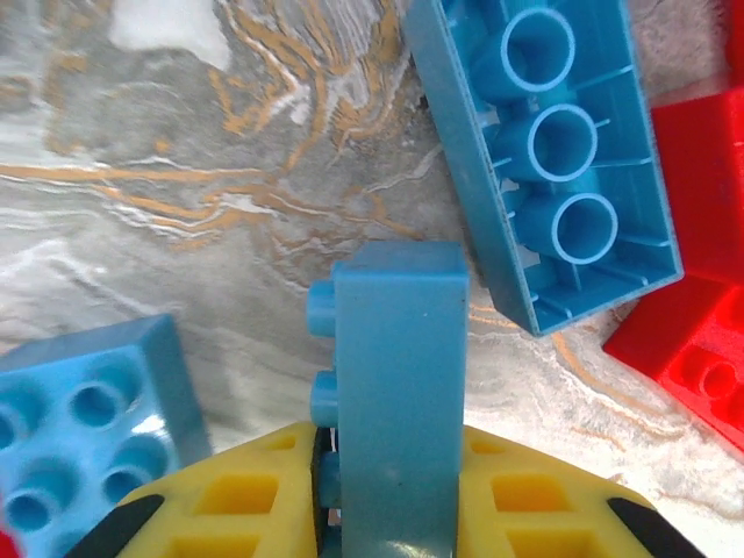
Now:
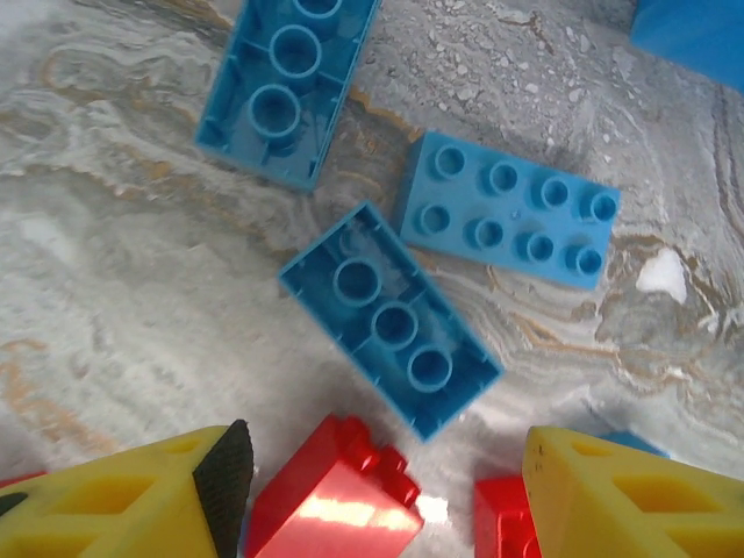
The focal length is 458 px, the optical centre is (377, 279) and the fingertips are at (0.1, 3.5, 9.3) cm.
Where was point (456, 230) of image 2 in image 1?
out of view
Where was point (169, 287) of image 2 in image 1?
out of view
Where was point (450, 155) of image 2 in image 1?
out of view
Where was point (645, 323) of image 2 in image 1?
[153, 115]
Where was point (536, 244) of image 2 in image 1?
out of view
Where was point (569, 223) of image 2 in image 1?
out of view
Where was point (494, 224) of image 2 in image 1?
out of view
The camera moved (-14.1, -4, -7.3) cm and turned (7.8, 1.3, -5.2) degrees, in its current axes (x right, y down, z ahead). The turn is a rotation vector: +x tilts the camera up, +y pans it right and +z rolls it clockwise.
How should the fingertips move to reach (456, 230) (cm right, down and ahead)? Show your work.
Match in image 1: out of view, so can't triangulate
Depth ≈ 13.0 cm
Right of the camera = (x - centre x) × depth / focal length = (456 - 377) × 13.0 / 458 = 2.2 cm
Down from the camera = (y - centre y) × depth / focal length = (230 - 279) × 13.0 / 458 = -1.4 cm
Offset = (right, down, depth) - fingertips = (2.2, -1.4, 13.0) - (0.1, 3.5, 9.3) = (2.1, -4.9, 3.7) cm
Would the fingertips close on that exact spot? no
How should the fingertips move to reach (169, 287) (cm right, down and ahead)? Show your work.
Match in image 1: out of view, so can't triangulate
Depth ≈ 13.6 cm
Right of the camera = (x - centre x) × depth / focal length = (169 - 377) × 13.6 / 458 = -6.2 cm
Down from the camera = (y - centre y) × depth / focal length = (287 - 279) × 13.6 / 458 = 0.2 cm
Offset = (right, down, depth) - fingertips = (-6.2, 0.2, 13.6) - (0.1, 3.5, 9.3) = (-6.3, -3.3, 4.3) cm
Would the fingertips close on that exact spot? no
